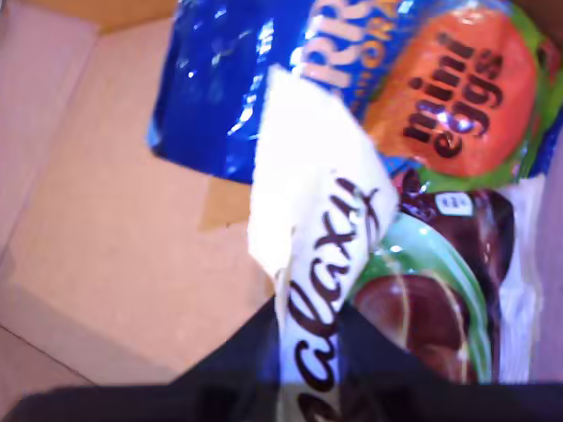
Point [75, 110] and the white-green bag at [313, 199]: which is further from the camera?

Point [75, 110]

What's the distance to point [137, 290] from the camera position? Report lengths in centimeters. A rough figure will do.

22 cm

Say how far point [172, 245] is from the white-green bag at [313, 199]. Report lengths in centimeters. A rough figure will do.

13 cm

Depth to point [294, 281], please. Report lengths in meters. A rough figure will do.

0.11 m

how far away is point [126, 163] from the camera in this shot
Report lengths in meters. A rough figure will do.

0.25 m

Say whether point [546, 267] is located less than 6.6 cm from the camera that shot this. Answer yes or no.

No

